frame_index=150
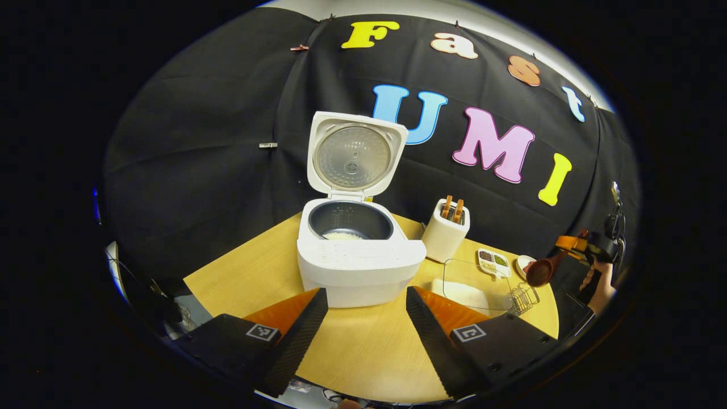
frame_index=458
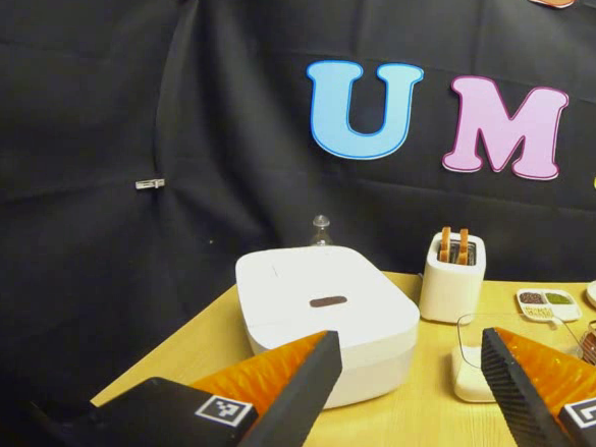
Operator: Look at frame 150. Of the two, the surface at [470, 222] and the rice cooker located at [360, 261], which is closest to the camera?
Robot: rice cooker located at [360, 261]
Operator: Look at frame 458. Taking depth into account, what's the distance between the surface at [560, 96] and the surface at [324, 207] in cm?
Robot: 78.5
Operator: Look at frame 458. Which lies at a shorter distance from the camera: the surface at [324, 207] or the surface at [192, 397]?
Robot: surface at [192, 397]
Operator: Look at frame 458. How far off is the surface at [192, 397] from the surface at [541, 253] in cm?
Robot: 98.5
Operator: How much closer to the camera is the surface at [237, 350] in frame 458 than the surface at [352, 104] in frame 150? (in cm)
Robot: 15.8
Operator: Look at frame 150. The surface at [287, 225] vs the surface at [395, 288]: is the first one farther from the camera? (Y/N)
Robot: Y.
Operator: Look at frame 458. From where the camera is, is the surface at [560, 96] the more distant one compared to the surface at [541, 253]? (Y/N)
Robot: N.
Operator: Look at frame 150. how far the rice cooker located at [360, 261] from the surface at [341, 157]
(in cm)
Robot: 30.4
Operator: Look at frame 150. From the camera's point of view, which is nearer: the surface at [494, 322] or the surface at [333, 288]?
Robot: surface at [494, 322]
